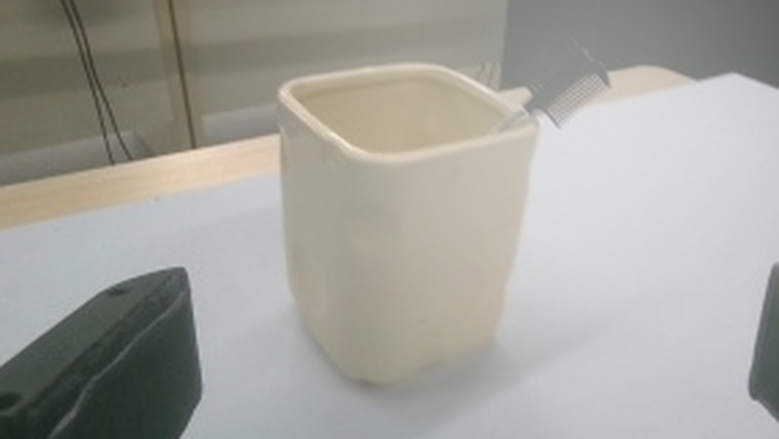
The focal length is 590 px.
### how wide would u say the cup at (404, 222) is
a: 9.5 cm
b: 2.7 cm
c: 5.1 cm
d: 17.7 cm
a

